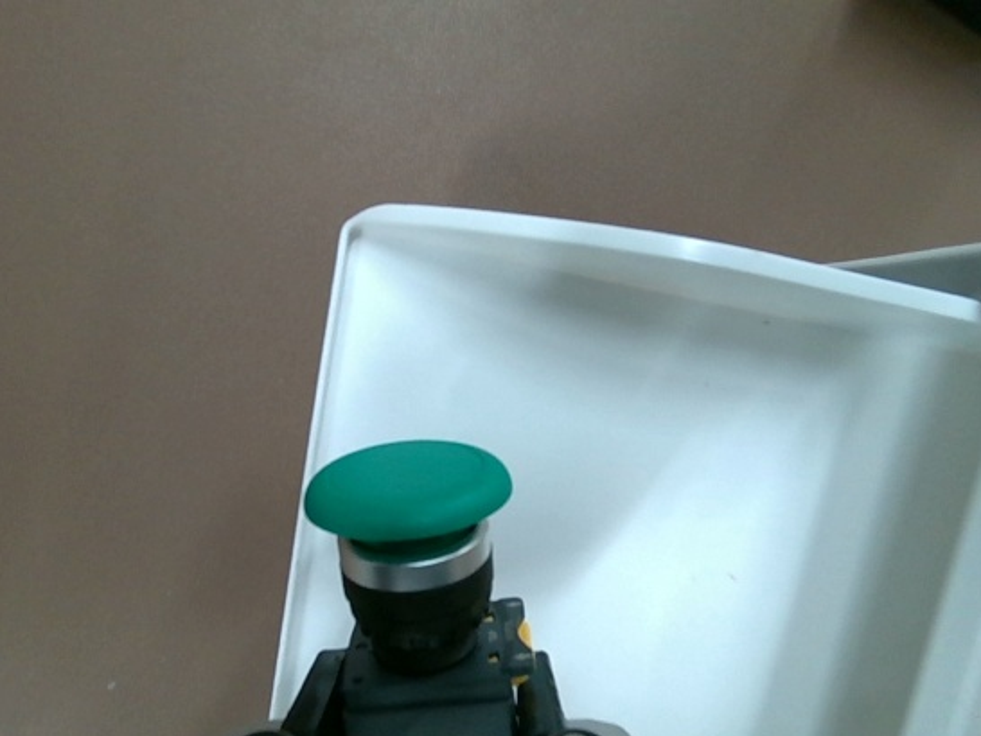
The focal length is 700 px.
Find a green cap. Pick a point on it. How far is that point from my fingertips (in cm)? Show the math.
Where the fingertips would meet: at (432, 686), depth ≈ 16.4 cm
Green cap: at (412, 489), depth ≈ 12.8 cm
Forward = object depth - fingertip depth = 12.8 - 16.4 = -3.6 cm
Right of the fingertips ≈ -0.1 cm
Down from the fingertips ≈ -5.0 cm
Straight-line distance = sqrt(forward^2 + right^2 + down^2) = sqrt((-3.6)^2 + (-0.1)^2 + (-5.0)^2) = 6.2 cm
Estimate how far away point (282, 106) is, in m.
0.26
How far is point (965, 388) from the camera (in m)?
0.17
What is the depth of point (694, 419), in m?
0.21
